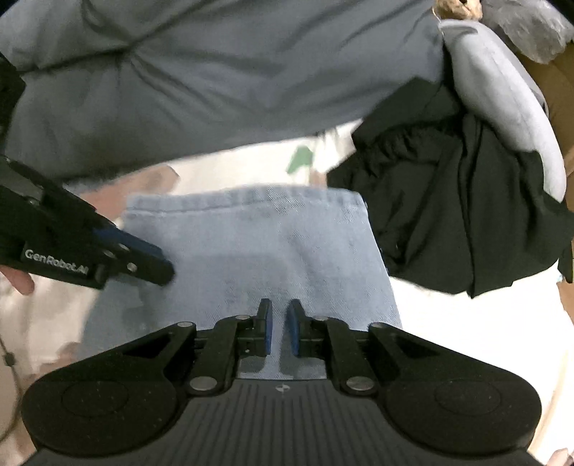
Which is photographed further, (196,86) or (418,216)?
(196,86)

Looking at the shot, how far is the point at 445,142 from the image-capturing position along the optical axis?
23.3cm

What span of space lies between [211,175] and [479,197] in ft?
1.011

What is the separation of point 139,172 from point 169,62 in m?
0.169

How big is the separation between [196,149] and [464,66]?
0.372 meters

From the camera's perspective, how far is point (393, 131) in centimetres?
25.9

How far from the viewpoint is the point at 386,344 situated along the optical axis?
0.225 ft

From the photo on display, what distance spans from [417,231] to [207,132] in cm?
28.9

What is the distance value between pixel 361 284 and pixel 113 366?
123mm

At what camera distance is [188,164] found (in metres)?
0.348

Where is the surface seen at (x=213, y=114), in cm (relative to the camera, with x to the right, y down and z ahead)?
(-9.4, -16.7, 31.6)

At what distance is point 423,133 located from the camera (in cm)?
24.7

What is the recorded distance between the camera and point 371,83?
27.4 cm

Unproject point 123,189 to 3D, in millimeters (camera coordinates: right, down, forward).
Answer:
(-233, -74, 328)

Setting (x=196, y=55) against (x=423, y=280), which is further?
(x=196, y=55)

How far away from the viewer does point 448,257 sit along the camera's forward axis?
0.636 ft

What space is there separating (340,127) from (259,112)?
4.37 inches

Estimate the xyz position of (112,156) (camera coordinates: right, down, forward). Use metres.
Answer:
(-0.263, -0.129, 0.329)

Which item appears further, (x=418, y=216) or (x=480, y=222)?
(x=418, y=216)

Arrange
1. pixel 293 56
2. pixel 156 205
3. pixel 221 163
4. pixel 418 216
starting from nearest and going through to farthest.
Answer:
1. pixel 156 205
2. pixel 418 216
3. pixel 293 56
4. pixel 221 163

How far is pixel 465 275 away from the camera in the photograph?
7.31 inches

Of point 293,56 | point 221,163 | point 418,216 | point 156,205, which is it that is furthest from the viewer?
point 221,163

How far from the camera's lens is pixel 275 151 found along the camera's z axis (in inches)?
13.48
